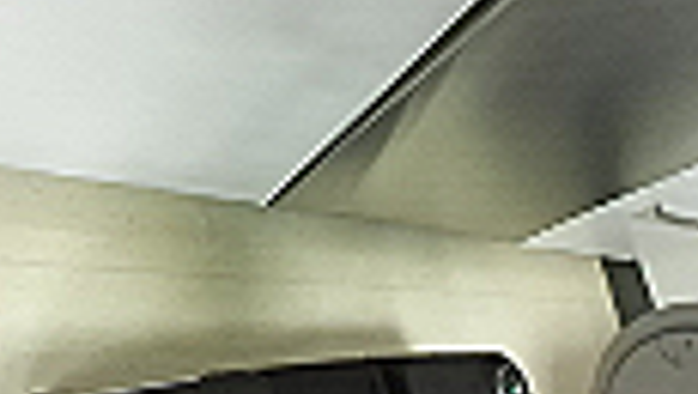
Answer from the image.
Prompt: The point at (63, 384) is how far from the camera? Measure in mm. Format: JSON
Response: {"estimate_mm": 740}

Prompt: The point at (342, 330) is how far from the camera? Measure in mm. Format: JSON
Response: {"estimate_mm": 1007}

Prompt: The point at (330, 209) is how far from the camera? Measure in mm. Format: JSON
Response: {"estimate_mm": 942}

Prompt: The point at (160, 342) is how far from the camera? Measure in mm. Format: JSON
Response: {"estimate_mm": 826}

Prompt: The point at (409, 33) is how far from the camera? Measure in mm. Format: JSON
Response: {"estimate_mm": 572}

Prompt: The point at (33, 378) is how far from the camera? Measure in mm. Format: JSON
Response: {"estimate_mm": 725}

